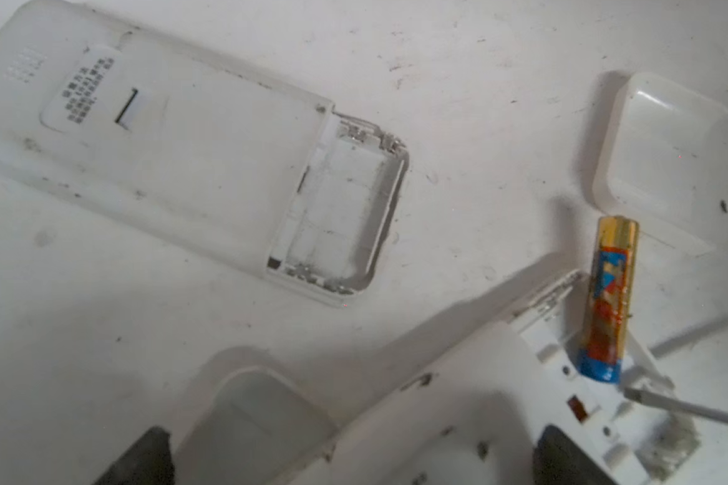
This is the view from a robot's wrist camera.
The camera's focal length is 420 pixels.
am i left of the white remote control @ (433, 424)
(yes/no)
yes
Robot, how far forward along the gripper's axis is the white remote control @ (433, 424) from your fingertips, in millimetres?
~6 mm
